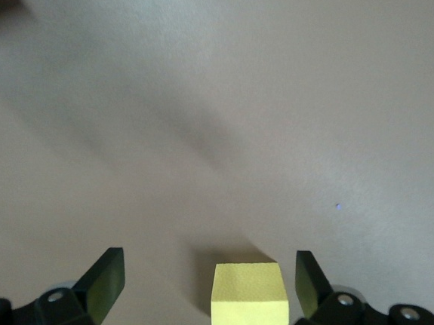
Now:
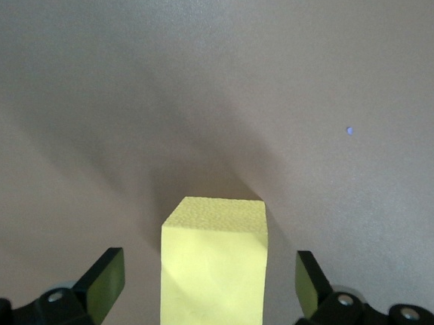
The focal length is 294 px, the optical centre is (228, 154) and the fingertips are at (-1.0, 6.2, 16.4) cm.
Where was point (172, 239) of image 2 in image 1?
[219, 311]
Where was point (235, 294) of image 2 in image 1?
out of view
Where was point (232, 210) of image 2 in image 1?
[256, 277]
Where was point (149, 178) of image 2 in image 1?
[188, 248]
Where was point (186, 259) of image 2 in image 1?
[230, 324]
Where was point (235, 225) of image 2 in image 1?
[263, 293]
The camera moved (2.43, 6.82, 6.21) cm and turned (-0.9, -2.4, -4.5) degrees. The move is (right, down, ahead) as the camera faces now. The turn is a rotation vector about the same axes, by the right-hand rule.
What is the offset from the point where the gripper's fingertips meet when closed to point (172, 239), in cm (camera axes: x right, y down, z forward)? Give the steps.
In image 1: (219, 311)
Lens distortion: small
With the camera's turn undone = (219, 311) rotated by (0.9, 2.4, 4.5) degrees = (219, 304)
Shift in y = 304 - 239 = 65 px
Pixels from centre = 304 - 154 = 150 px
Depth = (focal length × move down - pixels from centre × move ahead) / shift = (294 × 6.82 - 150 × 6.21) / 65 = (2005.08 - 931.5) / 65 = 1073.58 / 65 = 16.5 cm
Right of the camera = (x - centre x) × depth / focal length = (172 - 228) × 16.5 / 294 = -3.1 cm
Down from the camera = (y - centre y) × depth / focal length = (239 - 154) × 16.5 / 294 = 4.8 cm
From the fingertips = (right, down, depth) - fingertips = (-3.1, 4.8, 16.5) - (-1.0, 6.2, 16.4) = (-2.1, -1.4, 0.1) cm
Between the fingers? maybe
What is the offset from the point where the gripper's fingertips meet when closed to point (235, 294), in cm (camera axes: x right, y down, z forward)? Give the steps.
In image 1: out of view, so can't triangulate
Estimated depth ≈ 16.3 cm
Right of the camera = (x - centre x) × depth / focal length = (235 - 228) × 16.3 / 294 = 0.4 cm
Down from the camera = (y - centre y) × depth / focal length = (294 - 154) × 16.3 / 294 = 7.8 cm
From the fingertips = (right, down, depth) - fingertips = (0.4, 7.8, 16.3) - (-1.0, 6.2, 16.4) = (1.4, 1.6, -0.1) cm
Between the fingers? maybe
